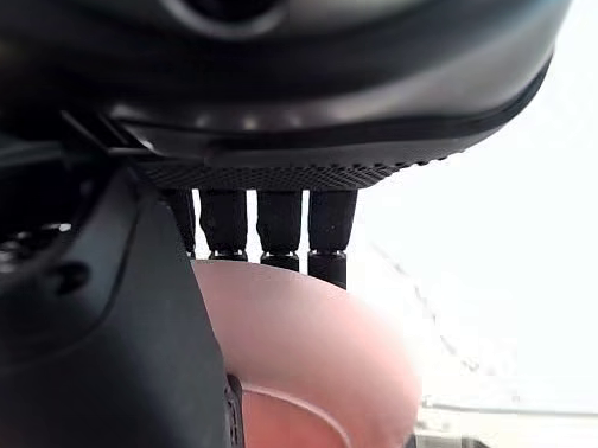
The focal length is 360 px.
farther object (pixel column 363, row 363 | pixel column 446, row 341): Pixel column 446, row 341.
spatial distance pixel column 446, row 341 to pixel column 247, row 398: 14.7 inches.
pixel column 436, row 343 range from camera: 16.9 inches.
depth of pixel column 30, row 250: 1.9 inches.
